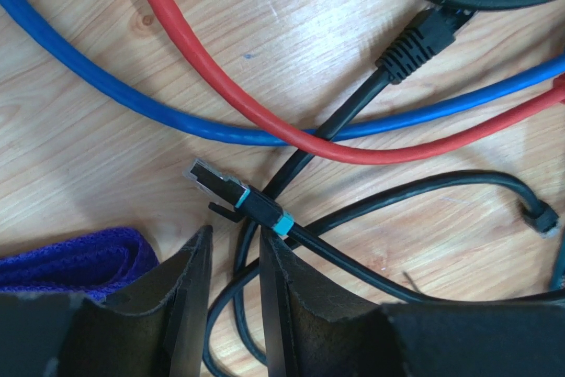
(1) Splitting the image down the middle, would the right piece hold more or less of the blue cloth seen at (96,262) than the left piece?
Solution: Less.
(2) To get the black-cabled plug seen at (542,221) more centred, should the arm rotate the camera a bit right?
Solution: Yes.
